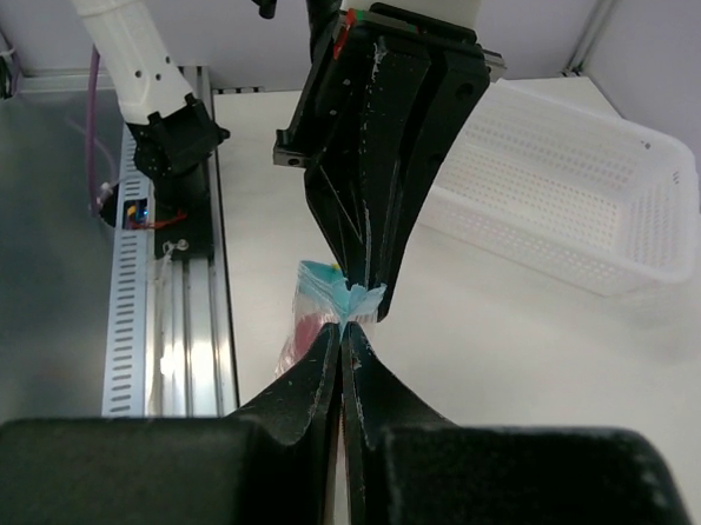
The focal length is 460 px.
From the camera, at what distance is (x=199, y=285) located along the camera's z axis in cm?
53.9

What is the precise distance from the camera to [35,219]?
1.887 ft

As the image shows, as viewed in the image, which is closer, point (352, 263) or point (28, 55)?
point (352, 263)

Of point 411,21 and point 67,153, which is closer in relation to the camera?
point 411,21

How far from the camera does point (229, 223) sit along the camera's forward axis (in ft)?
1.972

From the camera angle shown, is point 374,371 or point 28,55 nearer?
point 374,371

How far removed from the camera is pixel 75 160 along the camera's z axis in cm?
64.0

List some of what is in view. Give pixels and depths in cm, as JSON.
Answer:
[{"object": "tub", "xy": [576, 184], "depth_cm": 69.4}]

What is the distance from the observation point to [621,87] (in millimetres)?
838

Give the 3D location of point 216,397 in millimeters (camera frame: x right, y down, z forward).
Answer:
(-136, 137, 465)

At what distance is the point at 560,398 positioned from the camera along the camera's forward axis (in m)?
0.500

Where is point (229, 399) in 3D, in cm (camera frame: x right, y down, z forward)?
(-12.3, 13.9, 46.5)

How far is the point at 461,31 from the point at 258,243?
433 millimetres

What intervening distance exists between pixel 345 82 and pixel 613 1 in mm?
890

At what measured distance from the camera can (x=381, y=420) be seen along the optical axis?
7.7cm

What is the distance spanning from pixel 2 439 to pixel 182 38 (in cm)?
84.1

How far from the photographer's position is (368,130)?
188mm

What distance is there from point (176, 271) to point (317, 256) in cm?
17.0
